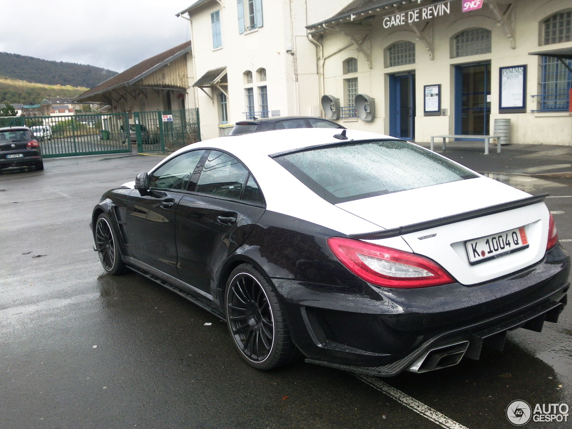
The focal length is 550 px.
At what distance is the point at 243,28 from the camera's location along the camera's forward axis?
86.1ft

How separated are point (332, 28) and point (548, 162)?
1129 centimetres

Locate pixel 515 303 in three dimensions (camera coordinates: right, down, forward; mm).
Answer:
(1274, 491, 3029)

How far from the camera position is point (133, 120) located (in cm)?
4081

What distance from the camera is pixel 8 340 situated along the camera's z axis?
4352 millimetres

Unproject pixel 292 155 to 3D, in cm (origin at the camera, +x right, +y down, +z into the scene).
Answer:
(5, -41, 381)

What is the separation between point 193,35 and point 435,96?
17548mm

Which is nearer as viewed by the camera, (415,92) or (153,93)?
(415,92)

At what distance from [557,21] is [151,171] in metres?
13.9

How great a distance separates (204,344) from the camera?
160 inches

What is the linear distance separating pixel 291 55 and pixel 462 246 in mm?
21700

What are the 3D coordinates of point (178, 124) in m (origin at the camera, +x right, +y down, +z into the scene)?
(-6.01, -5.03, 30.70)

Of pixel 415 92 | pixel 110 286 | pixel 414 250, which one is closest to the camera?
pixel 414 250

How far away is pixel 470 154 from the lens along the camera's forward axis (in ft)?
51.2

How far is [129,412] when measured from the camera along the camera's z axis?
3162 mm

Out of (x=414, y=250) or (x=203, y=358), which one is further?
(x=203, y=358)

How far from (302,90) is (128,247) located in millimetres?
19540

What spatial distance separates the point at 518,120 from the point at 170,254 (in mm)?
14526

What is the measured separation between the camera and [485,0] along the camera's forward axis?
15.4 m

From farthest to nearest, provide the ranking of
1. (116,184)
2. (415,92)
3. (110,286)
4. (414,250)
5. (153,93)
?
1. (153,93)
2. (415,92)
3. (116,184)
4. (110,286)
5. (414,250)

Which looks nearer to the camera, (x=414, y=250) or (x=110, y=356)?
(x=414, y=250)

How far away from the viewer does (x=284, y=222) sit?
3322 mm

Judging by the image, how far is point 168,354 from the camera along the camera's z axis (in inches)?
155
